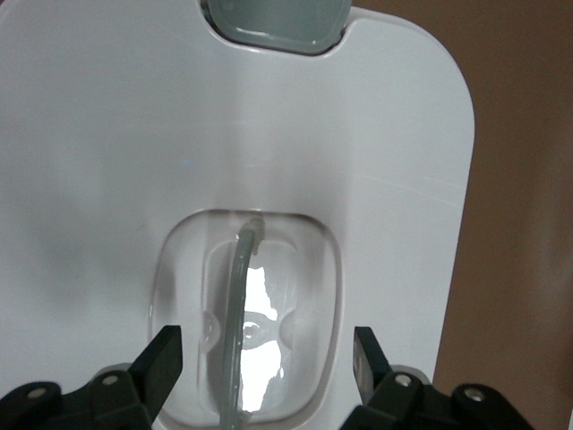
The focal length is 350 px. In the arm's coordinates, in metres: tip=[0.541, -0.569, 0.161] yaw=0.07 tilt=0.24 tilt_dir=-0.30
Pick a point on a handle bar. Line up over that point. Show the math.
Handle bar: pixel (240, 305)
Where the gripper would land: (255, 311)
Offset right in the image ≈ -0.009 m
Offset up in the image ≈ 0.007 m
Image right, in the arm's axes = (cos(yaw), sin(yaw)) = (cos(0.07), sin(0.07)) = (0.998, 0.070)
Image up, in the arm's axes = (-sin(yaw), cos(yaw)) = (-0.070, 0.998)
Move = offset right × image right + offset up × image up = -0.009 × (0.998, 0.070) + 0.007 × (-0.070, 0.998) = (-0.009, 0.006) m
Goal = tip + move = (0.541, -0.569) + (-0.009, 0.006) = (0.532, -0.563) m
Distance to move = √((-0.009)² + 0.006²) = 0.011 m
Lined up to begin with (within 0.02 m)? 0.011 < 0.02, so yes
